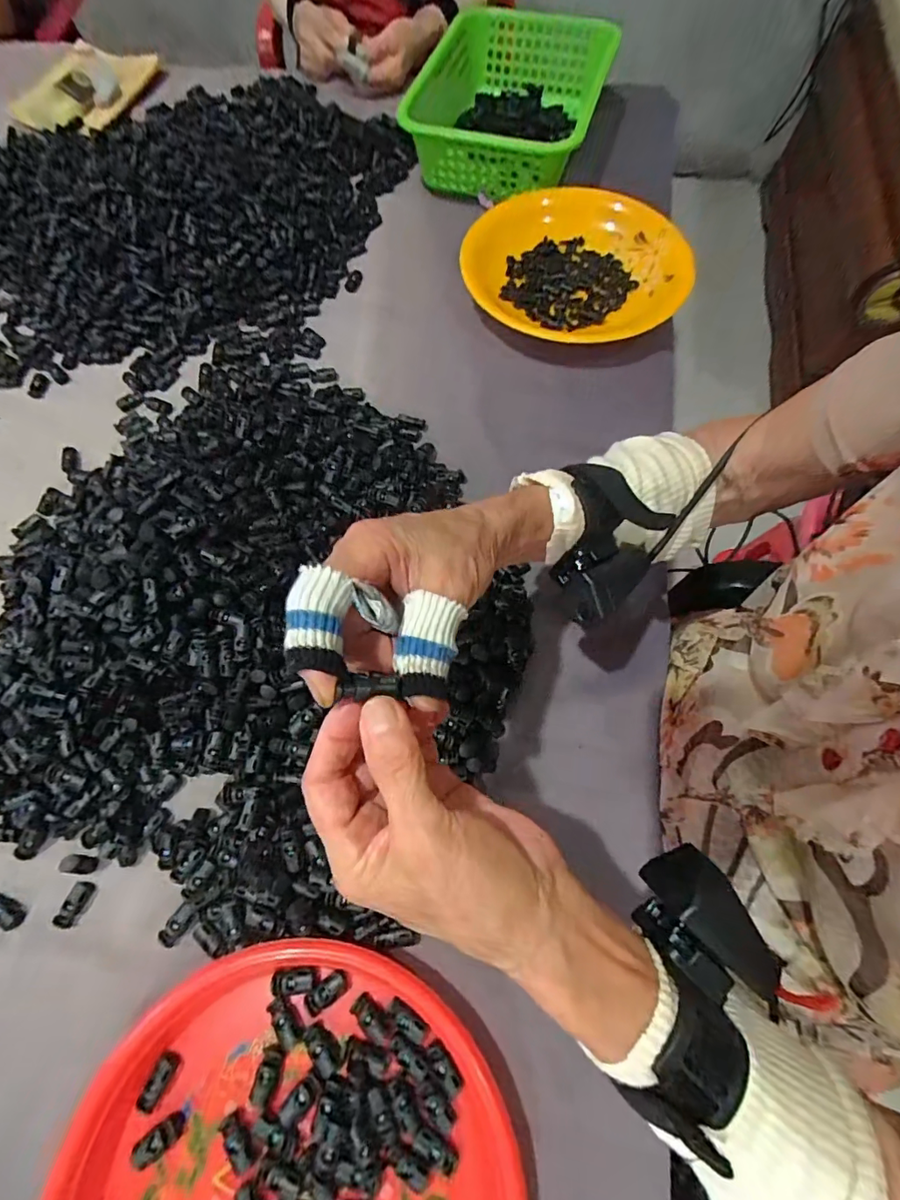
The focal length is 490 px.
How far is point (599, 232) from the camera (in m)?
0.514
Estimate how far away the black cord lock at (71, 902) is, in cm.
33.7
